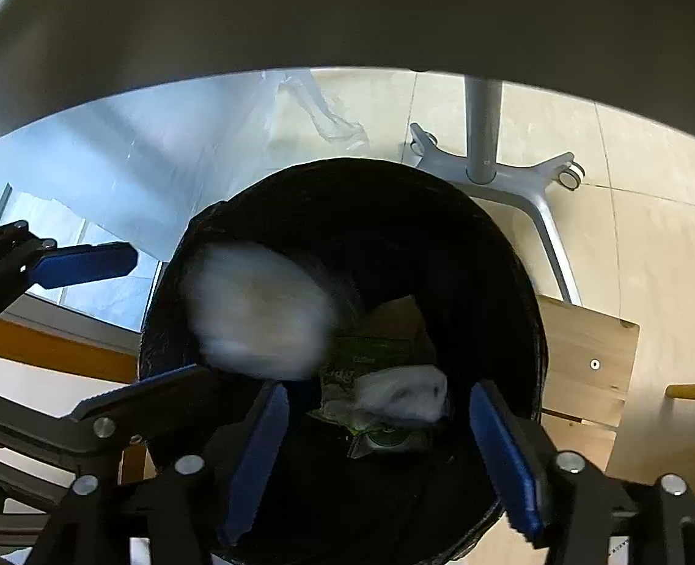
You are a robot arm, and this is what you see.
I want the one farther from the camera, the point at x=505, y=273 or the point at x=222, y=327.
The point at x=222, y=327 is the farther one.
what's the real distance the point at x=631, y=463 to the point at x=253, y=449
Just about 0.900 metres.
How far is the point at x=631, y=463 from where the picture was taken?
About 0.591 metres.
